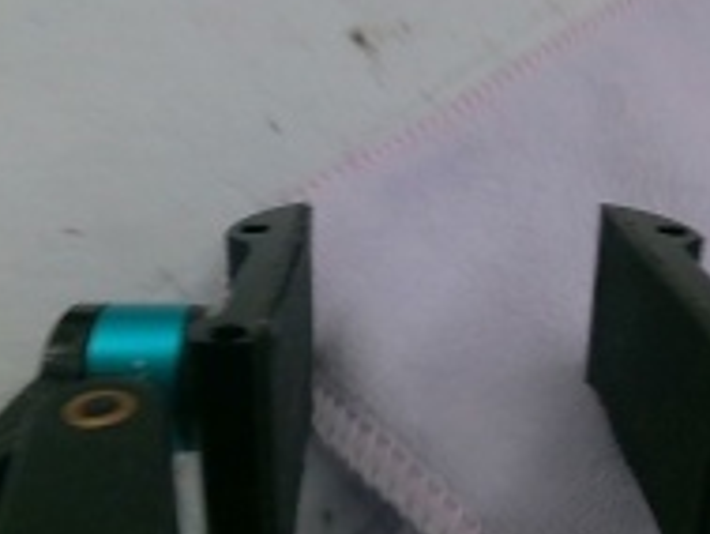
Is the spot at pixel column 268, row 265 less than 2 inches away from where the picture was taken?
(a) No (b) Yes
(a) No
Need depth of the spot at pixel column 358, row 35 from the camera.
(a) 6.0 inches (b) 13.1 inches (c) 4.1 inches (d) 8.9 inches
(a) 6.0 inches
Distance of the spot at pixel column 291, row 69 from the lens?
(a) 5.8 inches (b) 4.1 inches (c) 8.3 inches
(a) 5.8 inches
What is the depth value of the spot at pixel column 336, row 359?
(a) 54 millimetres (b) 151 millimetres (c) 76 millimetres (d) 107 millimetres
(d) 107 millimetres
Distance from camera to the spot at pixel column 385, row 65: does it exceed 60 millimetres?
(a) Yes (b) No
(a) Yes
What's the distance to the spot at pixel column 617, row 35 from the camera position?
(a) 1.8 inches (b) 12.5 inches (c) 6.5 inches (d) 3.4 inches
(c) 6.5 inches
